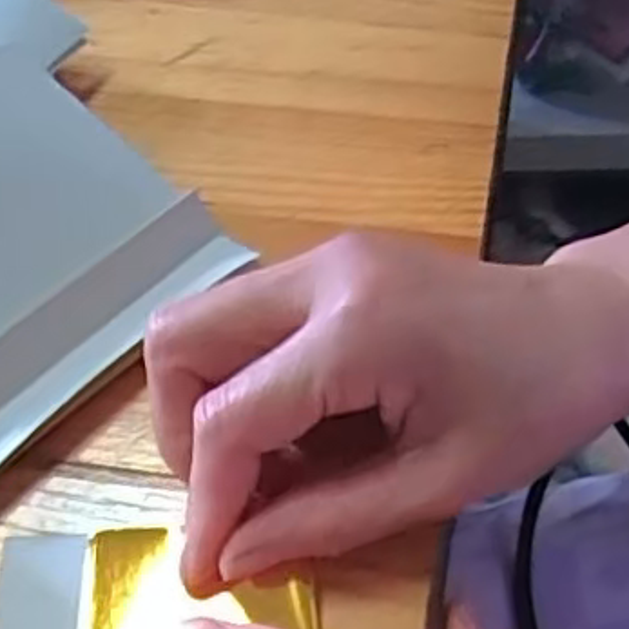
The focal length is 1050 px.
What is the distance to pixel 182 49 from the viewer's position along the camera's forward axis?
0.428 metres

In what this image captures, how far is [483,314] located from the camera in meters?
0.269

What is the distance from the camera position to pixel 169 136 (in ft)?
1.309

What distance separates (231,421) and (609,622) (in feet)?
0.567

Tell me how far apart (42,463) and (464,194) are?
0.544 feet

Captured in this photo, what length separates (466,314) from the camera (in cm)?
26.7

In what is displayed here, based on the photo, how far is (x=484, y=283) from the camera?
279mm

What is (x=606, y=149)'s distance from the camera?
3.348ft

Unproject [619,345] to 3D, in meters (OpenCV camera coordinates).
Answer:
(0.084, 0.008, 0.283)

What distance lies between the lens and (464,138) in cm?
38.4

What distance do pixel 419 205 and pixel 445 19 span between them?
105 millimetres

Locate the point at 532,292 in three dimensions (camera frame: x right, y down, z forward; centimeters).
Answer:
(6.0, -0.6, 28.3)

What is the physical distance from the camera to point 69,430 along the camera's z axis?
323 millimetres

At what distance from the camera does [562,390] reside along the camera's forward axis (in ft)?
0.886

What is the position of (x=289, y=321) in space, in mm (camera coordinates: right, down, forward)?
(-6, 2, 274)

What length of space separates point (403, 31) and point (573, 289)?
0.176 m
